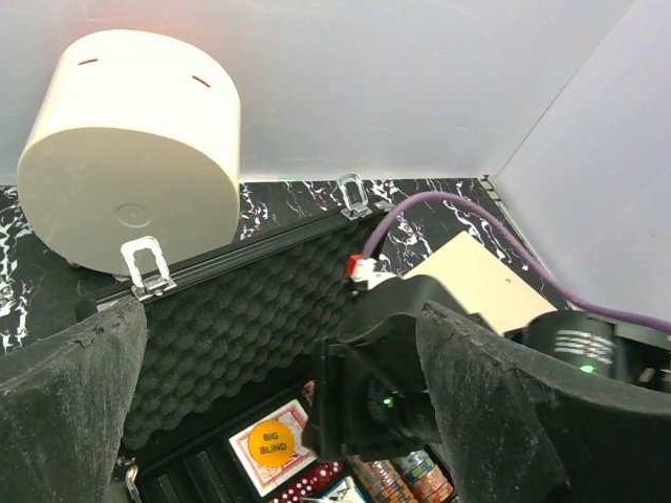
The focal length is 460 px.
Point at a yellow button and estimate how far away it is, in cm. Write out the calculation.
Location: (272, 445)
Edge pixels: (267, 422), (275, 467)
Apparent size = √((275 − 267)² + (467 − 422)²) = 46 px
True size ≈ 4.5 cm
Depth = focal length × true size ÷ apparent size = 460 × 4.5 ÷ 46 = 45.0 cm
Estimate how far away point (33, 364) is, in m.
0.089
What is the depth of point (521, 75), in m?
0.765
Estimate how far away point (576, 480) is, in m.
0.068
